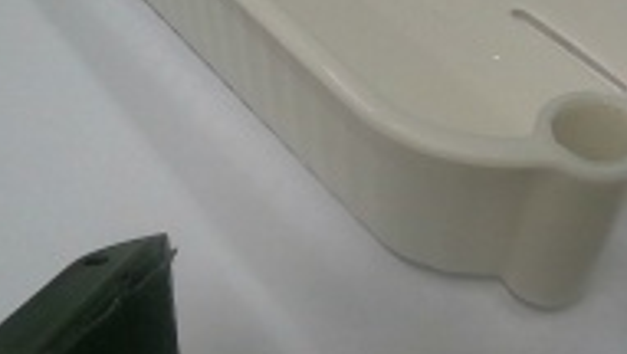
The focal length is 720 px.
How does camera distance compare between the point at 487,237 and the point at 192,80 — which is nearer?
the point at 487,237

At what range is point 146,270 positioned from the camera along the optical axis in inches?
3.34

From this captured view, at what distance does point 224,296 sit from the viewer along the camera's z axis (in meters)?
0.129

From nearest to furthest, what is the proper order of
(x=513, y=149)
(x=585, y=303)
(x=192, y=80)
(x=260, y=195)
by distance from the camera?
(x=513, y=149) → (x=585, y=303) → (x=260, y=195) → (x=192, y=80)

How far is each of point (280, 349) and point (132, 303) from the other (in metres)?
0.046

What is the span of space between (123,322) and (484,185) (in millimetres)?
53

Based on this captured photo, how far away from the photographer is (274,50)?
0.404ft

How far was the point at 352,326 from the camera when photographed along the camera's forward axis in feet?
0.405

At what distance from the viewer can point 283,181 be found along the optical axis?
5.76 inches

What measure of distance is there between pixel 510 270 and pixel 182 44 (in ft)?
0.320

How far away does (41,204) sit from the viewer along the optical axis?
146 mm

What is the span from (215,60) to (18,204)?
0.050 metres

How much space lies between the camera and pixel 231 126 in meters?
0.157

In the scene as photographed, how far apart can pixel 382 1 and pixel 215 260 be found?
3.28 inches

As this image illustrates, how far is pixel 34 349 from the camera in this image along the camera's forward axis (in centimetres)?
6.6

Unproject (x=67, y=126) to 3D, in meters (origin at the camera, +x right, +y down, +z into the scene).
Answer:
(-0.052, -0.010, 0.160)

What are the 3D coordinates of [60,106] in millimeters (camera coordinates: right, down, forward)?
(-55, -15, 164)

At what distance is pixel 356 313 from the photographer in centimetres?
12.5

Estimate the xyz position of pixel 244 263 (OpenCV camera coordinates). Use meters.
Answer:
(-0.013, 0.016, 0.134)

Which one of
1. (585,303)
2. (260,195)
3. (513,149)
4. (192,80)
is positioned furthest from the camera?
(192,80)

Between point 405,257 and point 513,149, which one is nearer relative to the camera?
point 513,149

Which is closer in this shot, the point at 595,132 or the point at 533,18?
the point at 595,132

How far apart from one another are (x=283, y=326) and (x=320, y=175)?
32 millimetres
